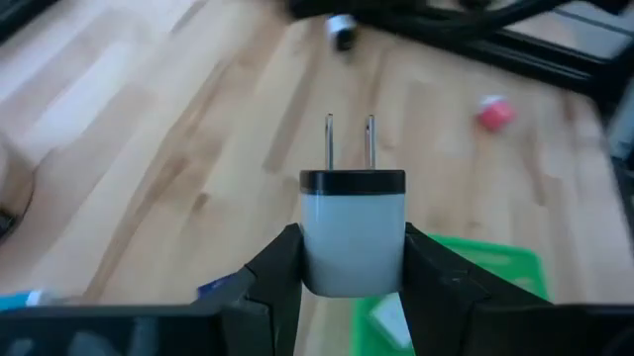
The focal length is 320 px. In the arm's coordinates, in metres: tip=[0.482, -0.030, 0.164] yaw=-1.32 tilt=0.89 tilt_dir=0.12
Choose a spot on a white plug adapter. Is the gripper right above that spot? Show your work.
White plug adapter: at (353, 232)
Going straight down, the gripper lands at: (349, 236)
Error right in the image ~ -0.005 m
Error up in the image ~ -0.009 m
Image right, in the arm's axes = (cos(yaw), sin(yaw)) = (cos(-1.32), sin(-1.32)) = (0.248, -0.969)
Image up, in the arm's axes = (-sin(yaw), cos(yaw)) = (0.969, 0.248)
Move = error right * image right + error up * image up = -0.005 * (0.248, -0.969) + (-0.009) * (0.969, 0.248) = (-0.010, 0.003) m
New position = tip + move = (0.482, -0.030) + (-0.010, 0.003) = (0.472, -0.027) m
Length of the move = sqrt((-0.010)**2 + 0.003**2) = 0.010 m
Lined up (within 0.02 m)? 0.010 < 0.02, so yes
